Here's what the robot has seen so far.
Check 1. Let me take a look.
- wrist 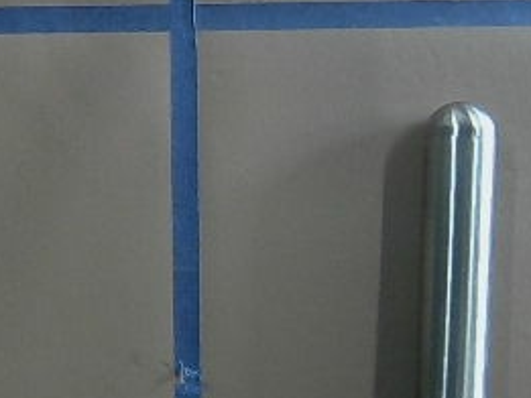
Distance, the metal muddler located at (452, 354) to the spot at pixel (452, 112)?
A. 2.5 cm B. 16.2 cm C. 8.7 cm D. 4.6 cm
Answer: C. 8.7 cm
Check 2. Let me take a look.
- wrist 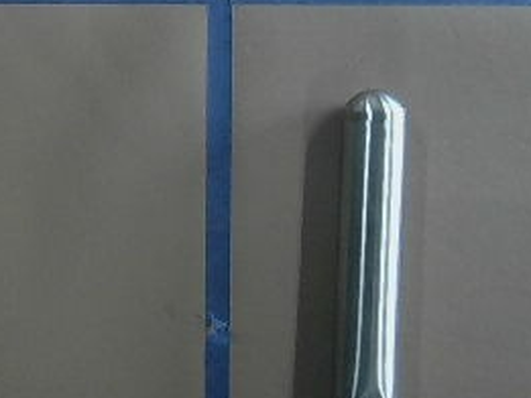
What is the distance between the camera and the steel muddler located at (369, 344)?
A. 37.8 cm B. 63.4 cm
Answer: A. 37.8 cm
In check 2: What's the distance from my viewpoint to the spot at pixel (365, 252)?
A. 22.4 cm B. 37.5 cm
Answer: B. 37.5 cm
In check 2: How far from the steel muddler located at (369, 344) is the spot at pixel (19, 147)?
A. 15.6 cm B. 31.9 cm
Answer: A. 15.6 cm
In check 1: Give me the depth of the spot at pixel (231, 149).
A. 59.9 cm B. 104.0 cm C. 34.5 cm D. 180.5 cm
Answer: C. 34.5 cm
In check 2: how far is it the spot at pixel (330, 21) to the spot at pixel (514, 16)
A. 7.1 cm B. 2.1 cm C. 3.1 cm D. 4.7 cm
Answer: A. 7.1 cm
